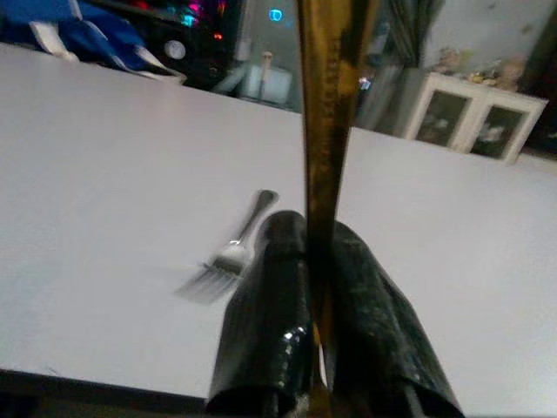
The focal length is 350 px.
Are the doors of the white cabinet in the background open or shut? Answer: Shut
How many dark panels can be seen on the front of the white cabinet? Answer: Two
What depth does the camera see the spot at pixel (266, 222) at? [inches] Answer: 3.7
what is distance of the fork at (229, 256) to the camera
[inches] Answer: 10.5
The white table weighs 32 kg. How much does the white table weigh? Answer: 32 kg
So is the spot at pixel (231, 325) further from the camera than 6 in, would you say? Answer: no
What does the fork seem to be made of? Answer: Metal
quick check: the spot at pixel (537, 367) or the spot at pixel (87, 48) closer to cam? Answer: spot at pixel (537, 367)
